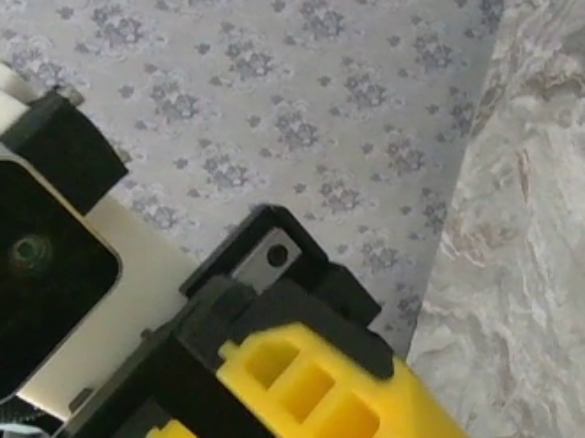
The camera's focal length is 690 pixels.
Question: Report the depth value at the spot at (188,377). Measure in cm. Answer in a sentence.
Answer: From the lens, the spot at (188,377) is about 16.3 cm away.

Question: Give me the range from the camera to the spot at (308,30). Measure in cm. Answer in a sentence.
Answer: From where the picture was taken, the spot at (308,30) is about 73.1 cm away.

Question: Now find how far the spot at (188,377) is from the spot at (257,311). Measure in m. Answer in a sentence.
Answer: The distance from the spot at (257,311) to the spot at (188,377) is 0.028 m.

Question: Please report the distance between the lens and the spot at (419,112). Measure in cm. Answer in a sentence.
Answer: The depth of the spot at (419,112) is 77.7 cm.

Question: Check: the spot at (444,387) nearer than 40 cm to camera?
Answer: No

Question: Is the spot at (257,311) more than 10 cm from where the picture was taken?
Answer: Yes

